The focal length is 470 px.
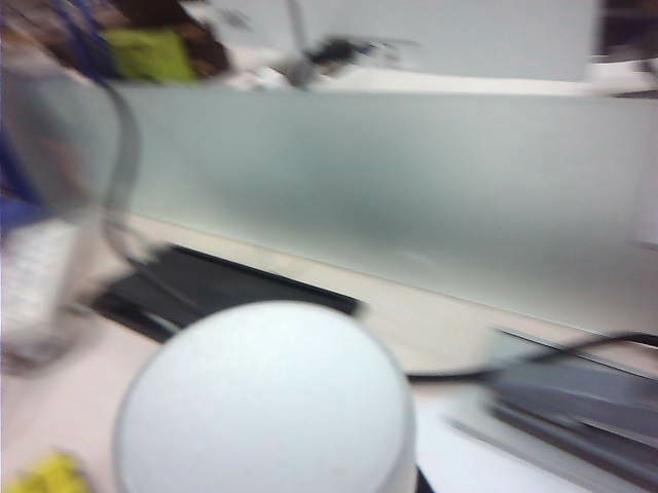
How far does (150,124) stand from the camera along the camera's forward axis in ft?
1.576

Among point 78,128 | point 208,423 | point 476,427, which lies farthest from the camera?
point 78,128

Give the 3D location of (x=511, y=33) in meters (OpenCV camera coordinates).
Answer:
(0.140, -0.168, 0.372)

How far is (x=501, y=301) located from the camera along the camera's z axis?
35.8 centimetres

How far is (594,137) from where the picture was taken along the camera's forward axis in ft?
0.840

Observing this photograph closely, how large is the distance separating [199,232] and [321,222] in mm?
189

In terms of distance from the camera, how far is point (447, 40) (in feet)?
1.336

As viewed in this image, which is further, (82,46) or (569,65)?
(82,46)

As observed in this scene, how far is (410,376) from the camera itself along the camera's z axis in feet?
1.035

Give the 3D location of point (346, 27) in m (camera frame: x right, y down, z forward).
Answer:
(0.012, -0.222, 0.479)

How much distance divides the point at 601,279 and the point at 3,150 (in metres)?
0.684

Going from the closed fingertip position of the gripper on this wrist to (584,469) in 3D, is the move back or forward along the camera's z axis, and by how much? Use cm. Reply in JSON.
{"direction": "forward", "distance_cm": 15.2}

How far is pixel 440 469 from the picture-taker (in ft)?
0.865

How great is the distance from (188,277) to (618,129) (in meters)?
0.371

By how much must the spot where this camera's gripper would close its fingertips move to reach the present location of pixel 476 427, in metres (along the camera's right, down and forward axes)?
(0.093, 0.072, 0.183)

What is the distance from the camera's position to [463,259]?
14.11 inches

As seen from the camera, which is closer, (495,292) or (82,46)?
(495,292)

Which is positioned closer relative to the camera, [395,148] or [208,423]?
[208,423]

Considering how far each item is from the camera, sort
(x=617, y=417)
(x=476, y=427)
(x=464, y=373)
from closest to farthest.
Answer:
(x=617, y=417), (x=476, y=427), (x=464, y=373)

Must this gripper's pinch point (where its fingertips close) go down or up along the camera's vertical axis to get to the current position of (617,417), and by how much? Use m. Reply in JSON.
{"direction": "down", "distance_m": 0.048}

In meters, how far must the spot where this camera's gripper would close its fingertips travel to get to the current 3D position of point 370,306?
0.298

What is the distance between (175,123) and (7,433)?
294 mm

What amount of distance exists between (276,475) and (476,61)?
0.412 meters

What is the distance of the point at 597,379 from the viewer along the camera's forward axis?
0.796ft

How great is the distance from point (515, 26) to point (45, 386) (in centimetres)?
46.9

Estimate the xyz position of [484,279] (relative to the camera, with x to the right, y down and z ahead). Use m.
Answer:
(0.114, 0.027, 0.357)

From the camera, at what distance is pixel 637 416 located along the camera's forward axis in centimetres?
22.4
